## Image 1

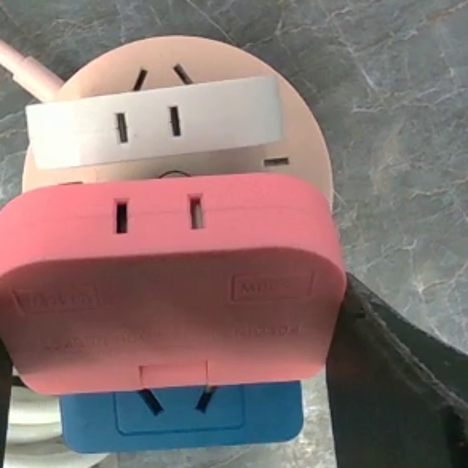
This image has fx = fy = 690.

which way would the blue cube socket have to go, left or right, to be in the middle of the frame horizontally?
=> Right.
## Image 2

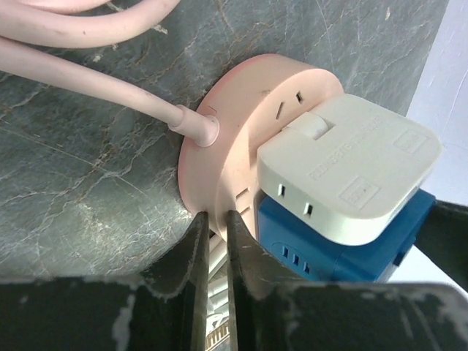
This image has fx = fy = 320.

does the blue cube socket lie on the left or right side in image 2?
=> Right.
